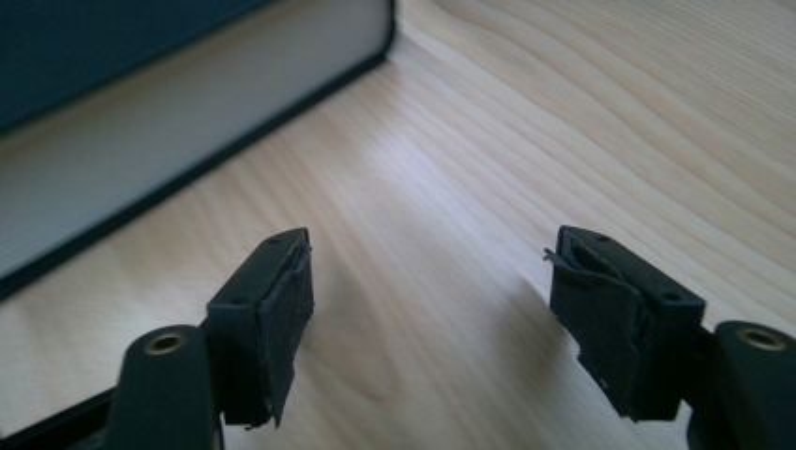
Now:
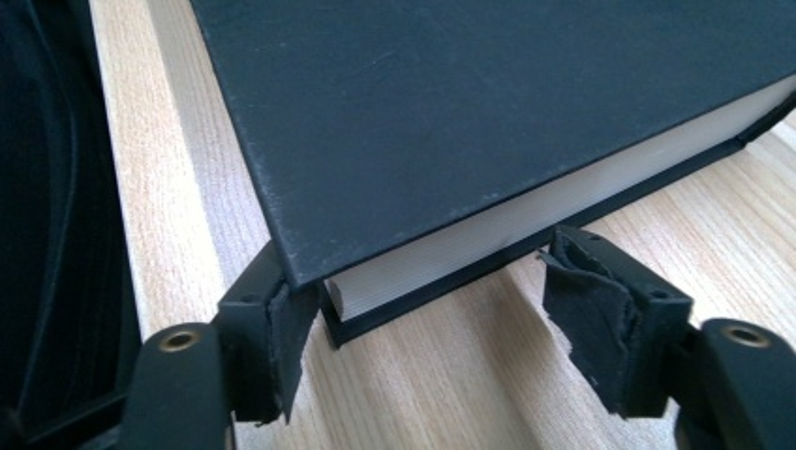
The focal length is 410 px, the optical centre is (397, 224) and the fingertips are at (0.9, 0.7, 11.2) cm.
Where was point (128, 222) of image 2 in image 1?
out of view
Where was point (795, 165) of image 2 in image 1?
[434, 70]
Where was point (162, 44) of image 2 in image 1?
out of view
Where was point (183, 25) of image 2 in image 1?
out of view
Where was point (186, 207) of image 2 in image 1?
out of view
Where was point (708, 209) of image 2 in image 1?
[374, 133]
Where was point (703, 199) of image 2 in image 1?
[366, 123]
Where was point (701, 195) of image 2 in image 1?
[363, 119]
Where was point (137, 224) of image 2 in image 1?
out of view
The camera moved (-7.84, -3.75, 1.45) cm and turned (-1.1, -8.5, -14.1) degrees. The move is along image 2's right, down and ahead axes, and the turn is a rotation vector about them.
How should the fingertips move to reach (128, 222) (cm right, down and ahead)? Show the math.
Same point in image 1: out of view, so can't triangulate
Estimated depth ≈ 12.6 cm
Right of the camera = (x - centre x) * depth / focal length = (128 - 397) * 12.6 / 410 = -8.3 cm
Down from the camera = (y - centre y) * depth / focal length = (222 - 224) * 12.6 / 410 = -0.1 cm
From the fingertips = (right, down, depth) - fingertips = (-8.3, -0.1, 12.6) - (0.9, 0.7, 11.2) = (-9.2, -0.8, 1.4) cm
Is that point where the fingertips would close? no
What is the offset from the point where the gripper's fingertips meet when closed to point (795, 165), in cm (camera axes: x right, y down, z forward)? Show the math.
Same point in image 1: (434, 70)
Lens distortion: small
Without the rotation = (434, 70) rotated by (1.1, 8.5, 14.1) degrees = (536, 78)
Shift in x = 536 - 795 = -259 px
Pixels from centre = 536 - 397 = 139 px
Depth = (focal length * move right - pixels from centre * move ahead) / shift = (410 * (-7.84) - 139 * 1.45) / (-259) = (-3214.4 - 201.55) / (-259) = -3415.95 / (-259) = 13.2 cm
Right of the camera = (x - centre x) * depth / focal length = (795 - 397) * 13.2 / 410 = 12.8 cm
Down from the camera = (y - centre y) * depth / focal length = (165 - 224) * 13.2 / 410 = -1.9 cm
From the fingertips = (right, down, depth) - fingertips = (12.8, -1.9, 13.2) - (0.9, 0.7, 11.2) = (11.9, -2.6, 2.0) cm
Is that point where the fingertips would close? no
